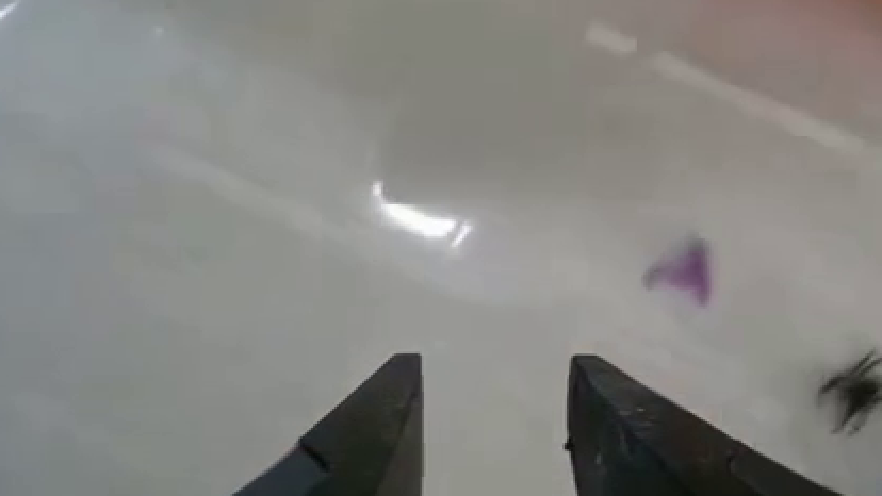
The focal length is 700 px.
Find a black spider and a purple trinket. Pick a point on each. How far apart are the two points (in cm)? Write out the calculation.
Black spider: pixel (866, 388), depth ~ 25.7 cm
Purple trinket: pixel (680, 271), depth ~ 25.2 cm
Gap in the image plane ~ 8.4 cm
Depth gap = 25.7 - 25.2 = 0.5 cm
Total distance = sqrt(gap in the image plane**2 + depth gap**2) = sqrt(8.4**2 + 0.5**2) = 8.4 cm
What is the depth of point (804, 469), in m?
0.268
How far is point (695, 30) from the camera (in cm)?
23.1
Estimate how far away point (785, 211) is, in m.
0.244
